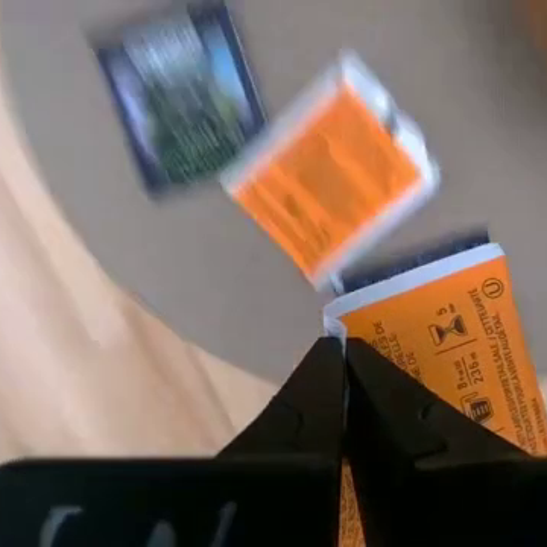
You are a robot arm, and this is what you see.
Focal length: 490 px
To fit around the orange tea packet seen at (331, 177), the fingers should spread 7.9 centimeters.
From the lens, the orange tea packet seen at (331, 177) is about 22.1 centimeters away.
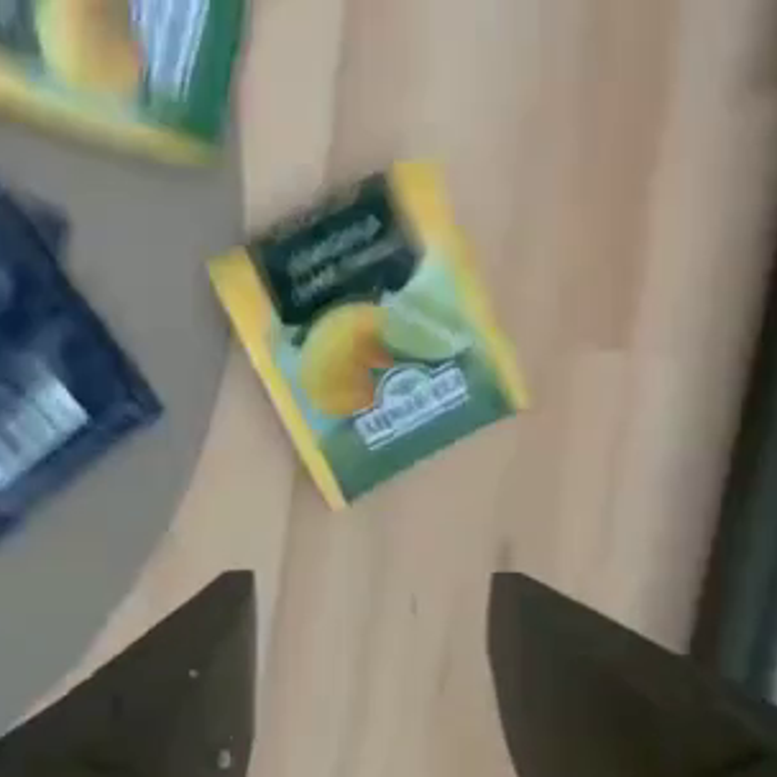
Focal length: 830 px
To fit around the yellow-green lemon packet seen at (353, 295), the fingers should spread 6.5 centimeters.
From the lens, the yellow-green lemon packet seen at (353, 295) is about 22.0 centimeters away.
